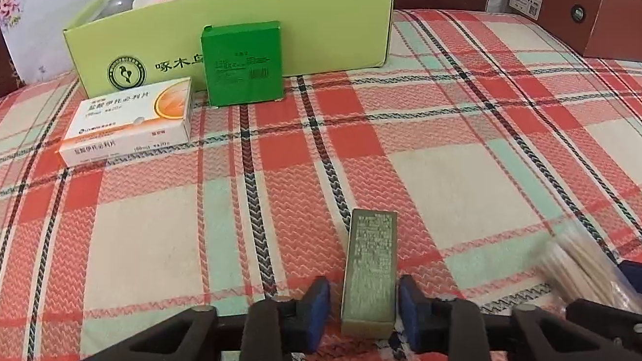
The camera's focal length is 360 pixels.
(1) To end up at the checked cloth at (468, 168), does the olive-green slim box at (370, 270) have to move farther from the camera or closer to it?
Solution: Farther.
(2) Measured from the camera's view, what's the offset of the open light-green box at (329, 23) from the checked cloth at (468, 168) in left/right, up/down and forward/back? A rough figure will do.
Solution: 10 centimeters to the left / 12 centimeters up / 3 centimeters forward.
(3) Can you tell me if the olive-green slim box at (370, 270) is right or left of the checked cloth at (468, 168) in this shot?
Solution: Left.
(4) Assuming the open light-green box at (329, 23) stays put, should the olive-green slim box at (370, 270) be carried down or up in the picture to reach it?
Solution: Up.
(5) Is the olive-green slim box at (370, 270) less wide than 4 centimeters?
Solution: Yes.
